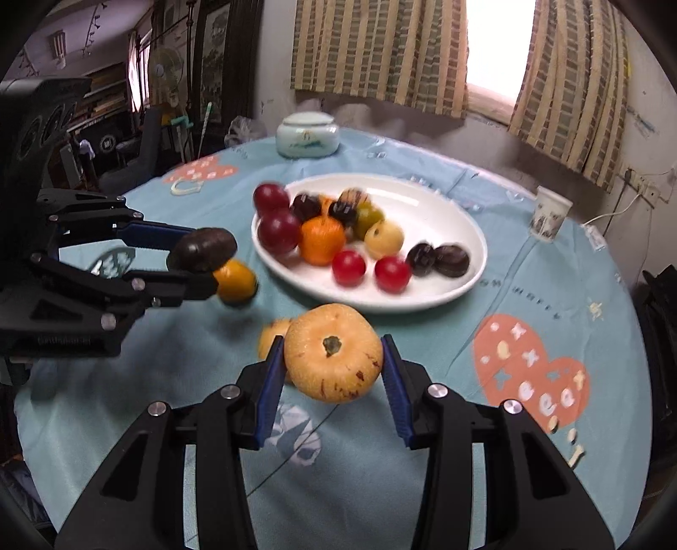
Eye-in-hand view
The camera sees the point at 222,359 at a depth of 0.176 m.
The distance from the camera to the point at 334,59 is 0.889 m.
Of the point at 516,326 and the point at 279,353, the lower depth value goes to the point at 279,353.
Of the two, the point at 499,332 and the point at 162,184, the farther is the point at 162,184.
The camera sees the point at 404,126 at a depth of 0.995 m.
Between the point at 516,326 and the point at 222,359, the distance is 0.267 m.
